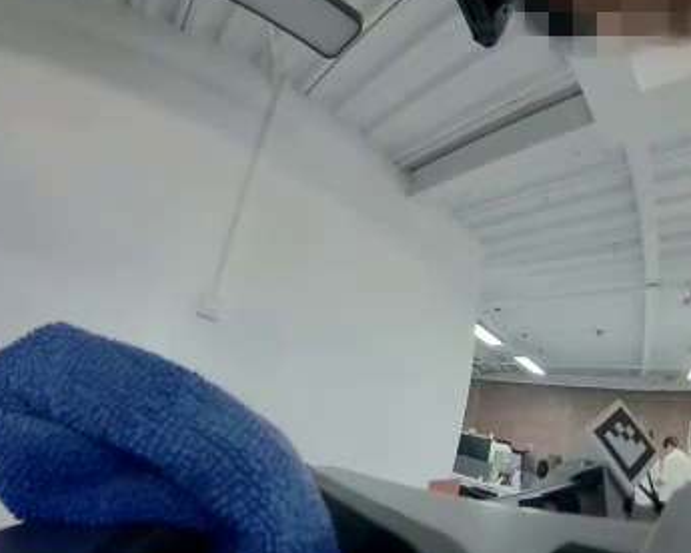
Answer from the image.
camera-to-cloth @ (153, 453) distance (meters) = 0.05
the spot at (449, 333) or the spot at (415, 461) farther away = spot at (449, 333)
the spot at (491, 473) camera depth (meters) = 3.10
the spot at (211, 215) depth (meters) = 1.07
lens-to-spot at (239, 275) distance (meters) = 1.11
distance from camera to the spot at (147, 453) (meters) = 0.05
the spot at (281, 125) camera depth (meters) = 1.38
